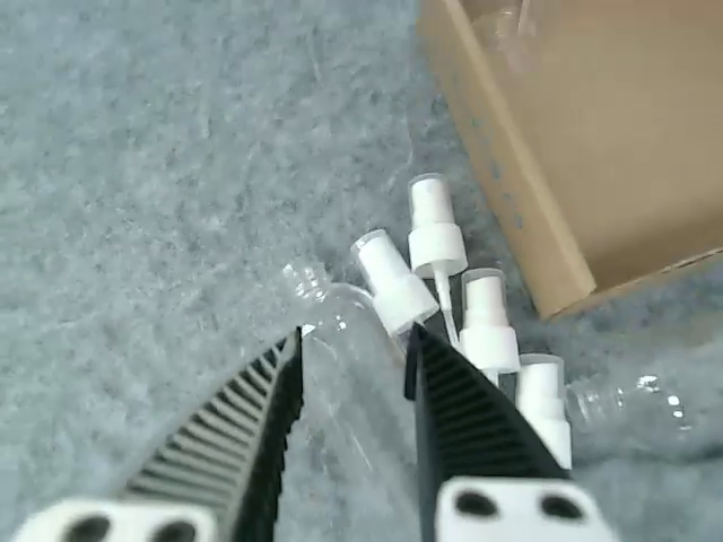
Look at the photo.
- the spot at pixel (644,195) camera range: 25 centimetres
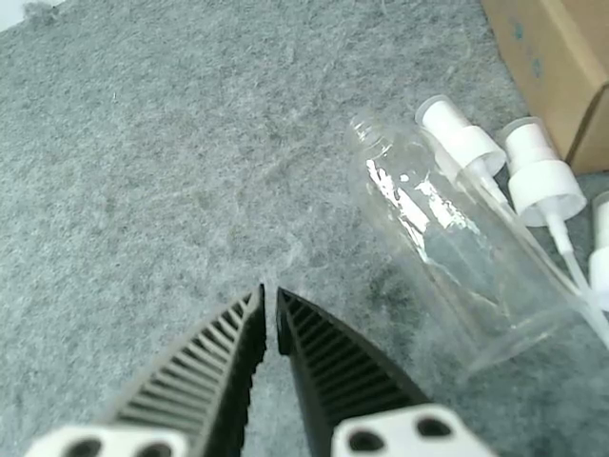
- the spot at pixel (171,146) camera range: 28 centimetres
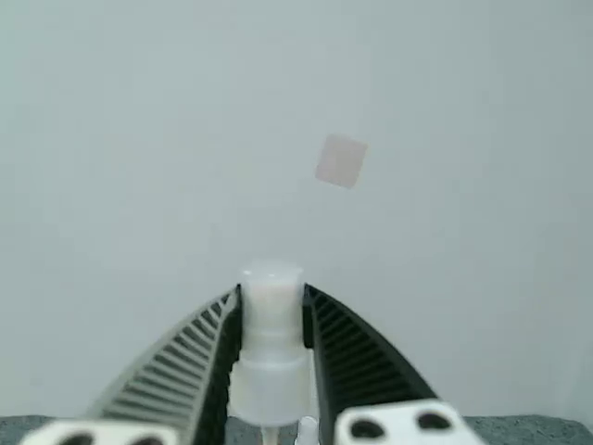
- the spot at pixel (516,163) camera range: 57 centimetres
